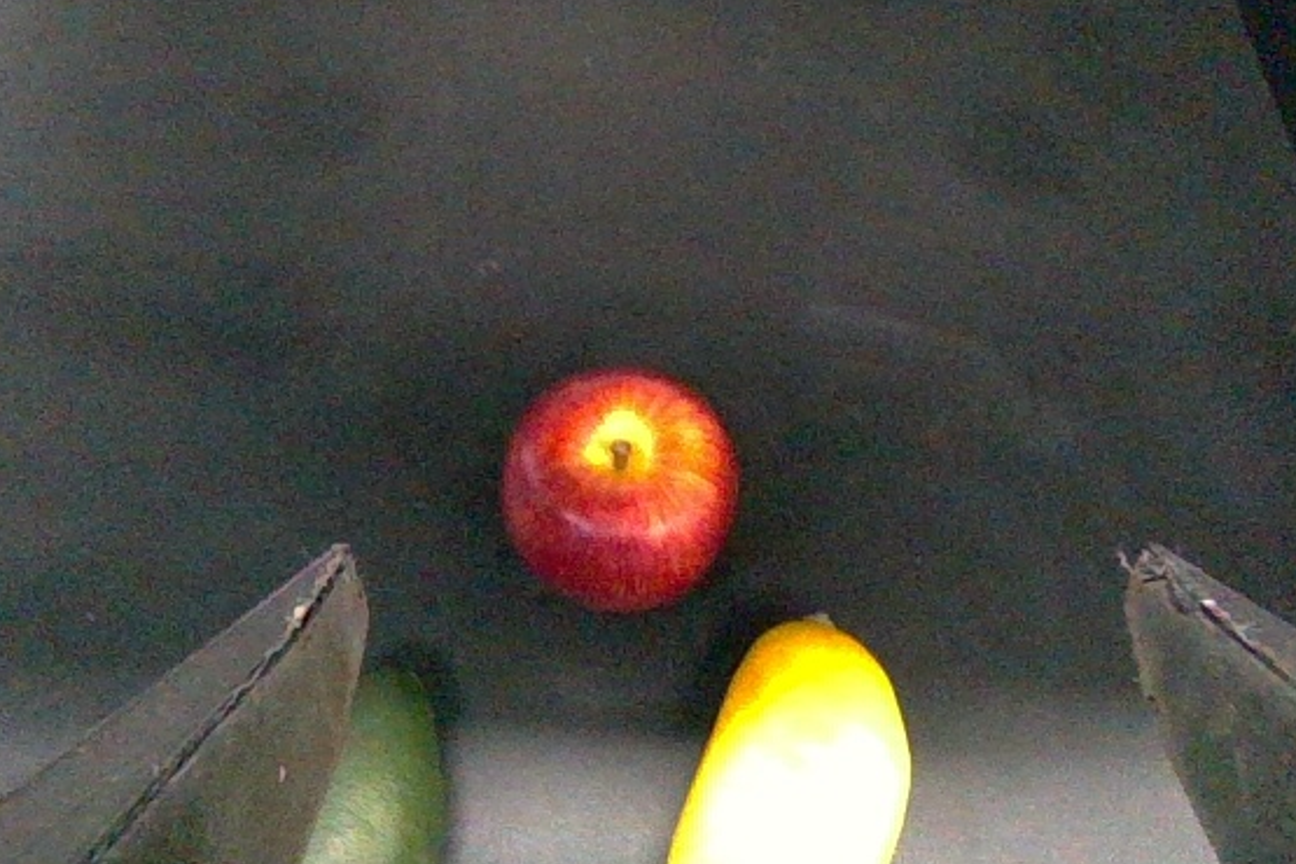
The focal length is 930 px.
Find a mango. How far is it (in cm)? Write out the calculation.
Pixel: (792, 783)
Edges: (703, 750), (905, 817)
Span in the image = √((905 − 703)² + (817 − 750)²) = 213 px
True span ≈ 5.9 cm
Distance from the camera = focal length × true span / span in the image = 930 × 5.9 / 213 = 25.8 cm
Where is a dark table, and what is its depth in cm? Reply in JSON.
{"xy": [608, 96], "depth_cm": 45.1}
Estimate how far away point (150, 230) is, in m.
0.41
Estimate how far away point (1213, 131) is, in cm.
44.1
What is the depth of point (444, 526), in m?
0.34
